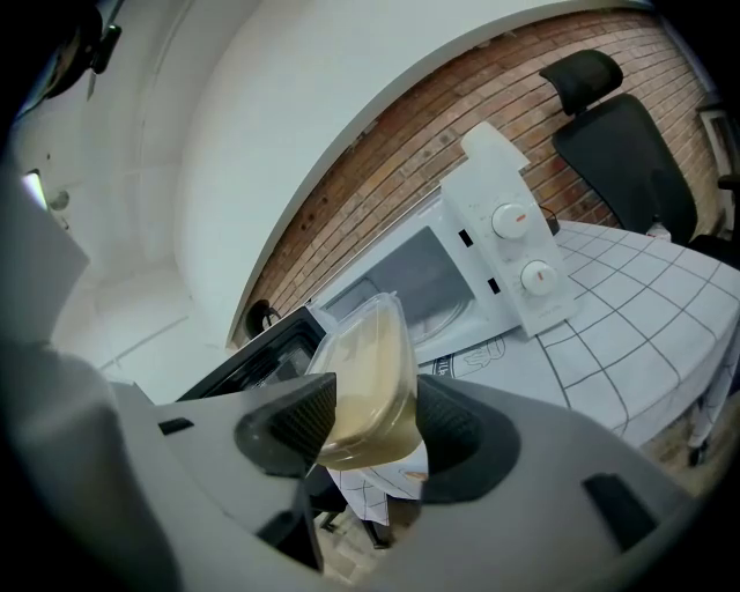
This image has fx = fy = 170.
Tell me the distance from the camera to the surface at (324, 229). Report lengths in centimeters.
82.0
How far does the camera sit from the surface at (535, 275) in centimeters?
15.6
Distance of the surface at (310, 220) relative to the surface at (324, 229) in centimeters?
9.9
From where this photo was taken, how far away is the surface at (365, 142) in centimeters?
58.2
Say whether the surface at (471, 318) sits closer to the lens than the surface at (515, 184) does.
no
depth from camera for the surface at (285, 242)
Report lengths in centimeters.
95.7
